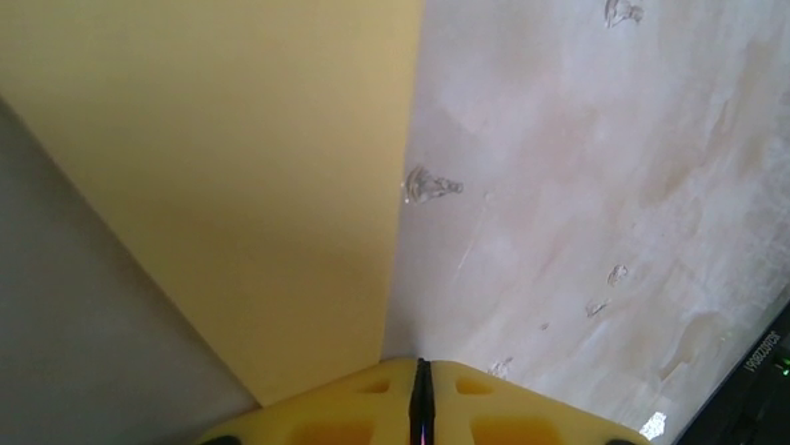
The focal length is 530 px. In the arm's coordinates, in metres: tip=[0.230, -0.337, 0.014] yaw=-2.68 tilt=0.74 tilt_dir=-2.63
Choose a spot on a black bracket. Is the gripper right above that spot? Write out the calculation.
Black bracket: at (786, 391)
Going straight down, the gripper lands at: (416, 380)
Offset right in the picture ≈ 0.264 m
Offset up in the picture ≈ -0.158 m
Picture right, in the arm's axes = (cos(yaw), sin(yaw)) = (cos(-2.68), sin(-2.68)) = (-0.895, -0.445)
Picture up, in the arm's axes = (-sin(yaw), cos(yaw)) = (0.445, -0.895)
Move = offset right * picture right + offset up * picture up = 0.264 * (-0.895, -0.445) + (-0.158) * (0.445, -0.895) = (-0.307, 0.024) m
New position = tip + move = (0.230, -0.337) + (-0.307, 0.024) = (-0.077, -0.313) m
Distance to move = sqrt((-0.307)^2 + 0.024^2) = 0.308 m
Lined up (within 0.02 m)? 0.308 >= 0.02, so no
